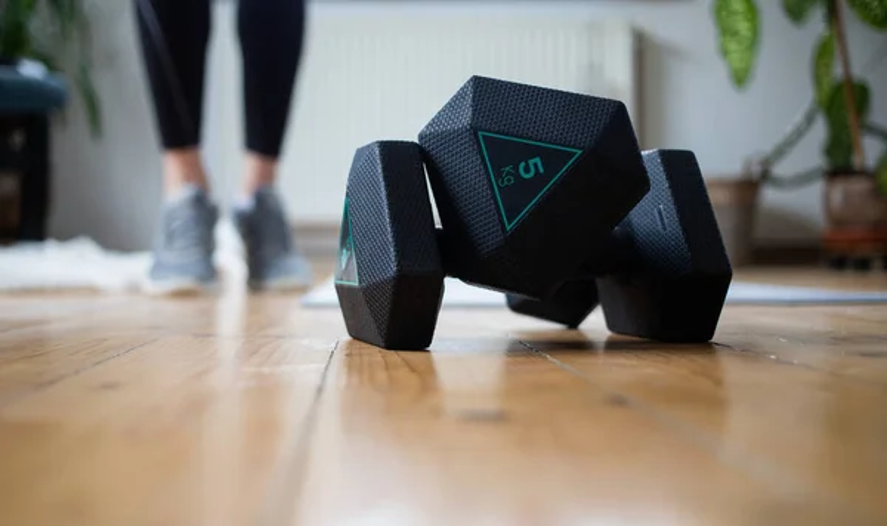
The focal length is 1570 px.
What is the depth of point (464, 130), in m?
1.079
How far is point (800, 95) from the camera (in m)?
3.282
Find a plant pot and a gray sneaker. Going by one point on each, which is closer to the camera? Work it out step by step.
Plant pot: pixel (735, 216), depth ≈ 298.1 cm
Gray sneaker: pixel (185, 246), depth ≈ 188.5 cm
Compare the depths: 188.5 < 298.1
Answer: gray sneaker
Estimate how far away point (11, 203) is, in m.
2.999
